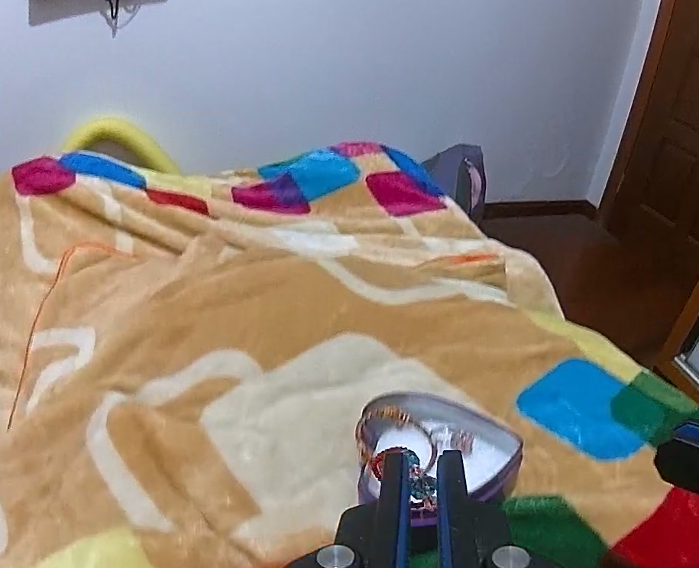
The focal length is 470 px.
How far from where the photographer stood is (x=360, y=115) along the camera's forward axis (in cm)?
151.2

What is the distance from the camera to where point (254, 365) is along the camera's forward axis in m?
0.341

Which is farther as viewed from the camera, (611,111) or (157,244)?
(611,111)

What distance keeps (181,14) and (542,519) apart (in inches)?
55.45

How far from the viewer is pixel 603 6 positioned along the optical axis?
1.515 metres

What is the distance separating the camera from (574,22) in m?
1.535

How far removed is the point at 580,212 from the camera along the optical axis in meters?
2.181

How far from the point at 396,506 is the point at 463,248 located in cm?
59.7

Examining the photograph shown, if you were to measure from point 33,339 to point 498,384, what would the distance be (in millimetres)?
462

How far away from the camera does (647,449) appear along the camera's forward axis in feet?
0.906

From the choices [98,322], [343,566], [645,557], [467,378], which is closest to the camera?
[343,566]

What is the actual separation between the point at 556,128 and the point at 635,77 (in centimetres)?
49.3

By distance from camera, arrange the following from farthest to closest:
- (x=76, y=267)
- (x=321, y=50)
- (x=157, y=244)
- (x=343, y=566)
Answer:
(x=321, y=50), (x=157, y=244), (x=76, y=267), (x=343, y=566)

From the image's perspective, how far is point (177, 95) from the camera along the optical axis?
4.113 ft

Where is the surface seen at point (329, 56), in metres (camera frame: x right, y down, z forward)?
(-0.084, -0.715, 1.356)

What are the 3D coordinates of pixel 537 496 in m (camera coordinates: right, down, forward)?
(0.110, 0.126, 0.243)

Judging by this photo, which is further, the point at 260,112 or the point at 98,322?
the point at 260,112

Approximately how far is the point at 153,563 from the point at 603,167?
2.362 metres

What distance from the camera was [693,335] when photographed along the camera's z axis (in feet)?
3.489

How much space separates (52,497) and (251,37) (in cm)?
132.1

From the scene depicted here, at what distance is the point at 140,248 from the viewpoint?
0.550 metres

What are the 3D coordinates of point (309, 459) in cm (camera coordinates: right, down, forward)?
(-2.7, 11.0, 28.4)

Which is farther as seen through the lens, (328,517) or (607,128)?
(607,128)
